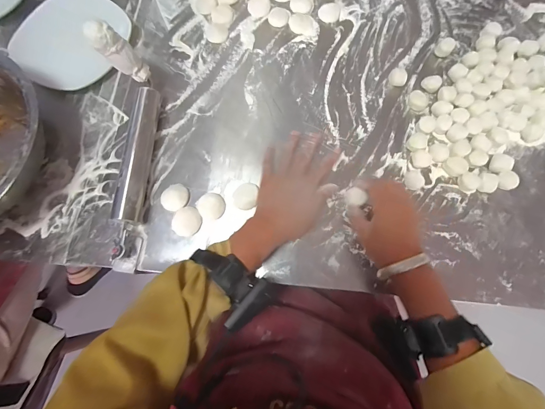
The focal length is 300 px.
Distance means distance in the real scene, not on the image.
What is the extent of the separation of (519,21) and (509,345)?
2242 millimetres

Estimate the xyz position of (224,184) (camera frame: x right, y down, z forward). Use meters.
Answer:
(-0.070, -0.030, 0.438)

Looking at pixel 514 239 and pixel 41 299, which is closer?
pixel 514 239

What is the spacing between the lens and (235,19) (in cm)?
51.1

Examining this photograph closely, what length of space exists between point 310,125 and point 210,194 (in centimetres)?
18.3

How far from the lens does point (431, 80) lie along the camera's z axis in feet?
1.479

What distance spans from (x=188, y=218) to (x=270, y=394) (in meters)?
0.242

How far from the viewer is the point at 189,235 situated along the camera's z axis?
428 millimetres

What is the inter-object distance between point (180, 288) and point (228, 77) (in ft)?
1.123

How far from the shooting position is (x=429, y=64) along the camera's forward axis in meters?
0.477

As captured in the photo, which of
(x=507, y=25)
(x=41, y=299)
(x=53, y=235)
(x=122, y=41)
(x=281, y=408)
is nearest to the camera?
(x=281, y=408)

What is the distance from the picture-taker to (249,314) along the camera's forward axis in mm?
356

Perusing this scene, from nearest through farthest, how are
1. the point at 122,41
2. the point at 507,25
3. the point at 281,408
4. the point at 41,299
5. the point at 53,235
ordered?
the point at 281,408 → the point at 122,41 → the point at 53,235 → the point at 507,25 → the point at 41,299

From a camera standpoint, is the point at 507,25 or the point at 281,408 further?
the point at 507,25

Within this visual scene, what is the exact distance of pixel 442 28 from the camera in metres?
0.490

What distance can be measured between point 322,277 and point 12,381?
1.770 feet

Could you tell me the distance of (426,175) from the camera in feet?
1.418

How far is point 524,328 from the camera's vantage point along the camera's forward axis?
1.920m

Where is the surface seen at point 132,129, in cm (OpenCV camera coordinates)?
(-20.0, -10.8, 43.5)

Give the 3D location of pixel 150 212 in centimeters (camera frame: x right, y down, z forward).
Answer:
(-17.6, 1.0, 44.1)

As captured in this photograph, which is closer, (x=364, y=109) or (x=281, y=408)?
(x=281, y=408)

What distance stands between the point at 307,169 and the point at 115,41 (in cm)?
30.1

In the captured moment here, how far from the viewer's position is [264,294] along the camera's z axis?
0.358 meters
